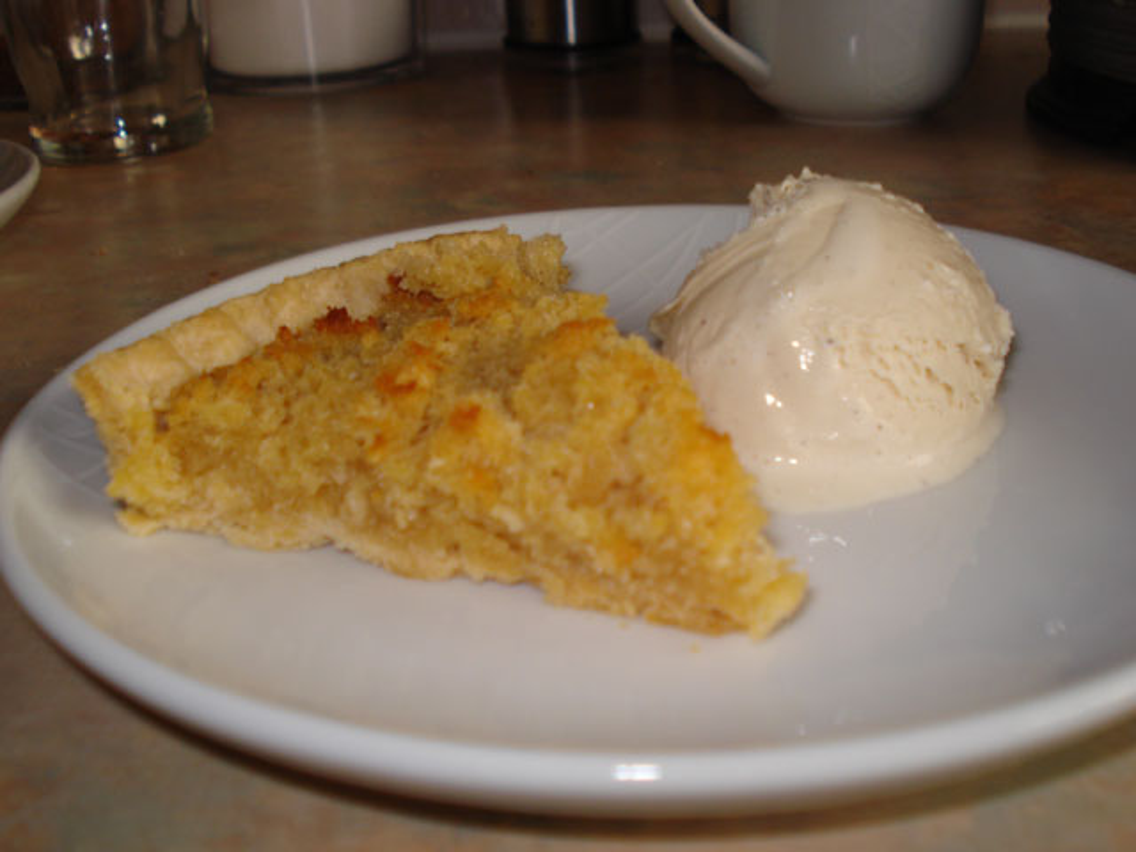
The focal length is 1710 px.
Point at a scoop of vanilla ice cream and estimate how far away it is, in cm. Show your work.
Location: (840, 347)
Edges: (723, 244), (975, 457)
Span in the image = √((975 − 723)² + (457 − 244)²) = 330 px
Real span ≈ 5.5 cm
Depth = focal length × real span ÷ span in the image = 1710 × 5.5 ÷ 330 = 28.5 cm
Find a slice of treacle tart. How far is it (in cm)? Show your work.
Location: (442, 437)
Edges: (80, 368), (762, 512)
Span in the image = √((762 − 80)² + (512 − 368)²) = 697 px
Real span ≈ 10.7 cm
Depth = focal length × real span ÷ span in the image = 1710 × 10.7 ÷ 697 = 26.3 cm
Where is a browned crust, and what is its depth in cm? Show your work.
Location: (260, 323)
Edges: (82, 398), (558, 238)
Span in the image = √((558 − 82)² + (398 − 238)²) = 502 px
Real span ≈ 8.6 cm
Depth = focal length × real span ÷ span in the image = 1710 × 8.6 ÷ 502 = 29.3 cm
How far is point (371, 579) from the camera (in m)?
0.253
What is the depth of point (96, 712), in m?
0.242
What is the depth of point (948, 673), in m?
0.224
